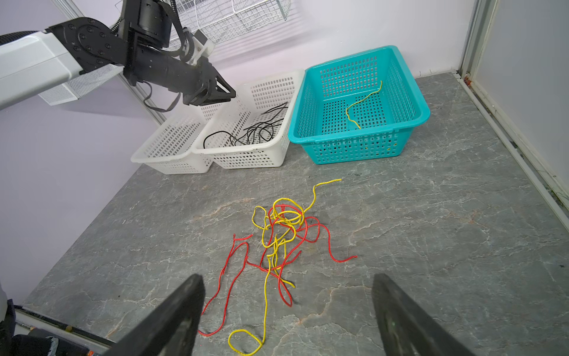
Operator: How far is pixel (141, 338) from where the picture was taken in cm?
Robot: about 6.4 cm
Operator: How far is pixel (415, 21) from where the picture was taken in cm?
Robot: about 54.4 cm
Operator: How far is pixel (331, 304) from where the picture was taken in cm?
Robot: about 29.9 cm
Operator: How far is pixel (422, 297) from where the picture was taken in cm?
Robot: about 27.1 cm
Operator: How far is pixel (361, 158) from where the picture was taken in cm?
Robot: about 44.9 cm
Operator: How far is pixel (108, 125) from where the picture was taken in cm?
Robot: about 77.3 cm
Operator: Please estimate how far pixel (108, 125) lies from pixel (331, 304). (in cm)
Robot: about 96.5 cm
